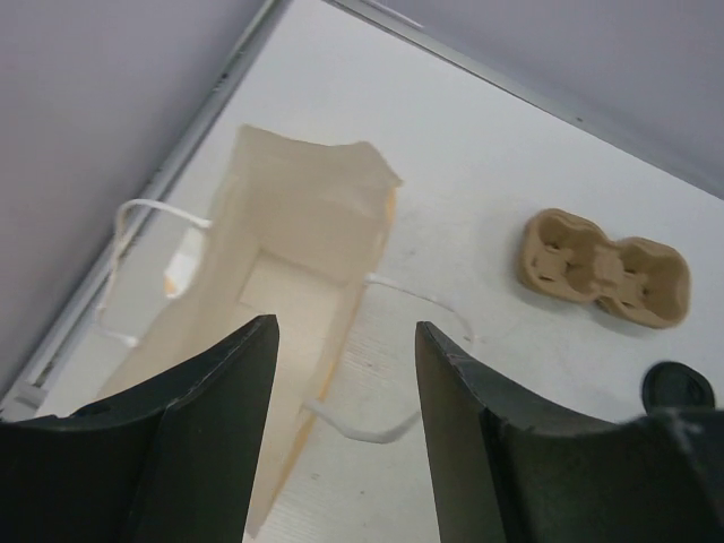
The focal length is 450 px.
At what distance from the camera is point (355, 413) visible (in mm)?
491

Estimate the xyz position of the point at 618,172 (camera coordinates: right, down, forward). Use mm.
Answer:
(366, -147, 624)

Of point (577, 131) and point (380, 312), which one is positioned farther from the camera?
point (577, 131)

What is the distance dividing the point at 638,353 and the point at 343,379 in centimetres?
37.8

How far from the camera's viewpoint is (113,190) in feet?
1.661

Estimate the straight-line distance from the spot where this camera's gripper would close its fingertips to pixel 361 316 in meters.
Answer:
0.370

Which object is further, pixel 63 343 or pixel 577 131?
pixel 577 131

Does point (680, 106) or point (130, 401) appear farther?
point (680, 106)

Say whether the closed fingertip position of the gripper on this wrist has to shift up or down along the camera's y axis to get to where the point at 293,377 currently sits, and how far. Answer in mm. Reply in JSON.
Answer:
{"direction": "down", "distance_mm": 94}

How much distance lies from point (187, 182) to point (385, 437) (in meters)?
0.371

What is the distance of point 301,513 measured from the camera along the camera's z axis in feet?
1.502

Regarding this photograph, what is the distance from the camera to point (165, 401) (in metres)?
0.078

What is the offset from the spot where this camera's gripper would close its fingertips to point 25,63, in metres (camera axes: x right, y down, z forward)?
(-0.241, -0.174, 0.174)

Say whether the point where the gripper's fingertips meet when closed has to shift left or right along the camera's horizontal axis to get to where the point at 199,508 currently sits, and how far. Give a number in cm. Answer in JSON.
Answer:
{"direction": "left", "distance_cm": 2.5}

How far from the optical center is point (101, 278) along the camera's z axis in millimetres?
501

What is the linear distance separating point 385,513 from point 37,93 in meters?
0.501

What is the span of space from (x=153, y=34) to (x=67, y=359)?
34.8cm

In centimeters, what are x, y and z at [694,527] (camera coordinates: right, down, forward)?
(2.3, 1.7, 3.0)

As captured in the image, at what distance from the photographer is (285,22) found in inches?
23.70

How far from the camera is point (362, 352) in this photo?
508mm

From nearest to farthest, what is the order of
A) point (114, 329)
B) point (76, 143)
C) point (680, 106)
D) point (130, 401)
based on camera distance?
point (130, 401), point (76, 143), point (114, 329), point (680, 106)

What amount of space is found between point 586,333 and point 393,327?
24.9cm

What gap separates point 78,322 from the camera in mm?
485

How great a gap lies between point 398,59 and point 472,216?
0.246 m

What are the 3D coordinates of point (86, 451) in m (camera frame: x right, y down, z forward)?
(-0.030, 0.019, 0.049)

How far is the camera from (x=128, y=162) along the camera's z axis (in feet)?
1.662

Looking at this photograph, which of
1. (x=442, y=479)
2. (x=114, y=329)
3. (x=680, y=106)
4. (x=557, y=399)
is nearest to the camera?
(x=442, y=479)
